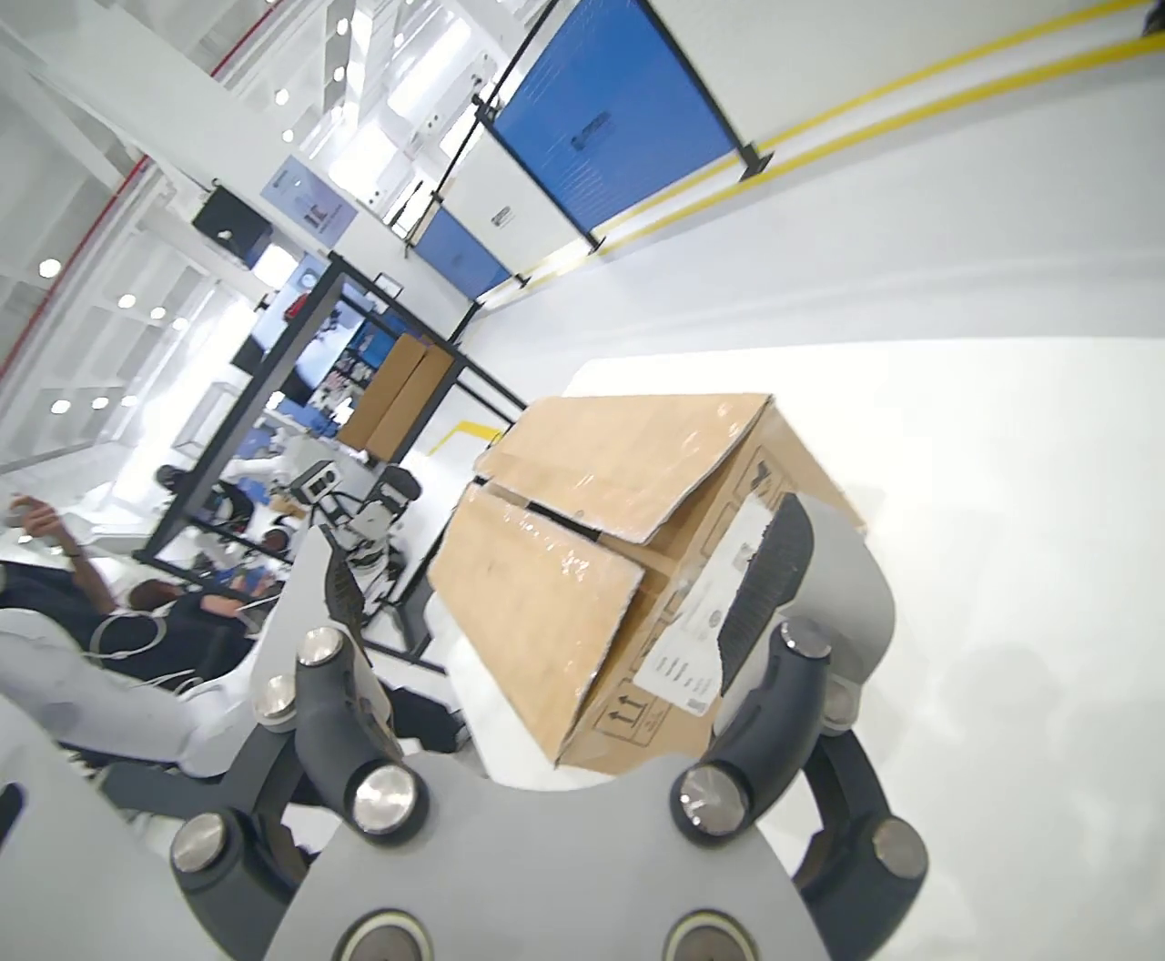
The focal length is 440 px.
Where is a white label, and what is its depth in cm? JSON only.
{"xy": [681, 669], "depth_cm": 27.1}
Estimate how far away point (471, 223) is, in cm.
364.7
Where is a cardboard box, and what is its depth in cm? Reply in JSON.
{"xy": [588, 485], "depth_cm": 32.9}
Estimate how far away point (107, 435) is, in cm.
452.3
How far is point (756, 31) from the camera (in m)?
1.534
